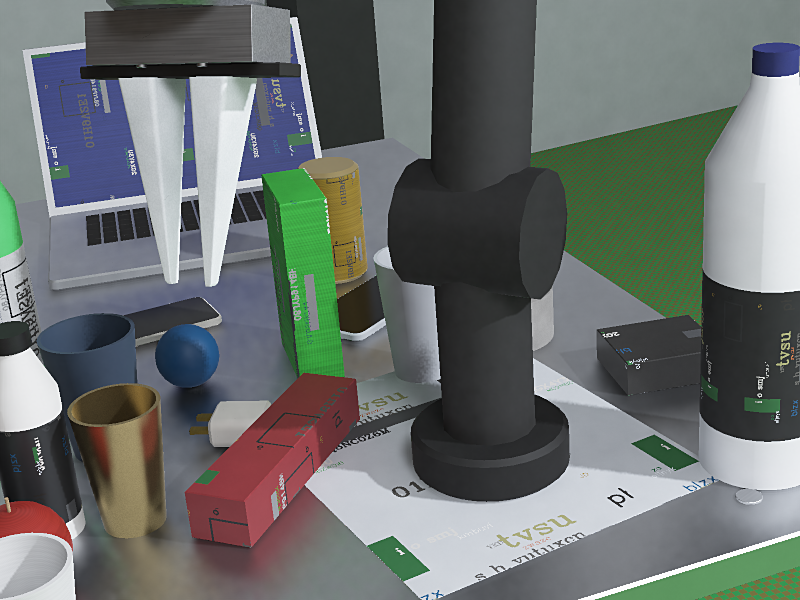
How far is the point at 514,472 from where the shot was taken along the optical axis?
2.991 ft

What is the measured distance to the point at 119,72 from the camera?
0.595 m

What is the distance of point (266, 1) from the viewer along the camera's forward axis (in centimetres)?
359.7

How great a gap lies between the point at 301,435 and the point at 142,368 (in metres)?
0.280

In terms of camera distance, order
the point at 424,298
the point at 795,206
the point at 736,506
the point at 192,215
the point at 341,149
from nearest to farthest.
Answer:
the point at 795,206, the point at 736,506, the point at 424,298, the point at 192,215, the point at 341,149

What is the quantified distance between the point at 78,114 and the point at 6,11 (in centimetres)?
186.2

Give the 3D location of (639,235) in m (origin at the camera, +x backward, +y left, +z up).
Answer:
(-3.419, -0.648, 0.175)

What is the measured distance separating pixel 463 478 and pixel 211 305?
0.474 m

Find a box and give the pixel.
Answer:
(272,460)

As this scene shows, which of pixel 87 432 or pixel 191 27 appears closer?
pixel 191 27

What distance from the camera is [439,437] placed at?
0.946 meters

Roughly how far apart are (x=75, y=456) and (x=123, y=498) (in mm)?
152

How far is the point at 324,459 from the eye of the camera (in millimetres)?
994

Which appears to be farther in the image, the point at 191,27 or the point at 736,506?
the point at 736,506

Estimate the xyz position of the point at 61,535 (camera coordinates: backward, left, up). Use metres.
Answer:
(-0.841, 0.225, -0.157)

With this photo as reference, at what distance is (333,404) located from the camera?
3.283ft

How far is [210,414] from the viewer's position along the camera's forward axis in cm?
105.1

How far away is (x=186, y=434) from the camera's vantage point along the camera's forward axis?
1.054 meters
